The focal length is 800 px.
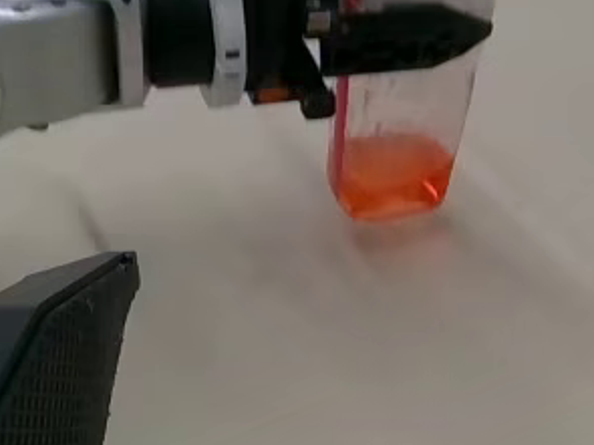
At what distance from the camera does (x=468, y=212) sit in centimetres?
42.7

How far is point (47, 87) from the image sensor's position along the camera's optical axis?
0.960ft

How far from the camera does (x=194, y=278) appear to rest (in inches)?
14.84

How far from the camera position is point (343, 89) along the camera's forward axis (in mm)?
360

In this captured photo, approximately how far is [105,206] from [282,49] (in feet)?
0.476

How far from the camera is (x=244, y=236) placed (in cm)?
40.2

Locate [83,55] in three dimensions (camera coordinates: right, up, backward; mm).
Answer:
(-78, 62, -294)

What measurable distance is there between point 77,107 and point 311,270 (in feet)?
0.453

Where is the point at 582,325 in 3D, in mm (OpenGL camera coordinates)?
(135, -48, -367)

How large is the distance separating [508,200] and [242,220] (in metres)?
0.148

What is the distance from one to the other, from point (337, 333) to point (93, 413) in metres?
0.274

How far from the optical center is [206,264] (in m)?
0.385

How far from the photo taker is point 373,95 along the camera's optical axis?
0.360 m

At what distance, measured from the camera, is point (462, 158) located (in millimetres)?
465

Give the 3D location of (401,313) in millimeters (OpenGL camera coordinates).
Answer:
(49, -42, -367)

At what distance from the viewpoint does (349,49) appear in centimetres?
32.7

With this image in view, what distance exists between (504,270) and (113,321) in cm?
32.3

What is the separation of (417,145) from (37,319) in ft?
1.076
